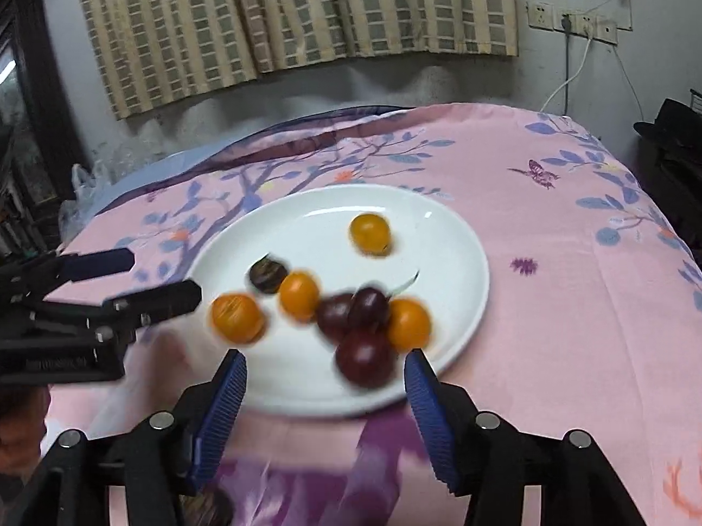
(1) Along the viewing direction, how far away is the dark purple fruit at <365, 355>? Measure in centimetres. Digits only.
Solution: 18.7
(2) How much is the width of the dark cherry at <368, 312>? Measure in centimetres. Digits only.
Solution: 2.4
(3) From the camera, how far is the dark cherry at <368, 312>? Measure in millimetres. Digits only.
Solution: 192
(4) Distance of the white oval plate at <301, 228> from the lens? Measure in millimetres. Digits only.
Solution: 354
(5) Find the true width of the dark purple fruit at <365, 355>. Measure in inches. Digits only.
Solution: 1.4
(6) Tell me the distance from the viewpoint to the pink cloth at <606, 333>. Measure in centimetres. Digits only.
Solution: 18.5
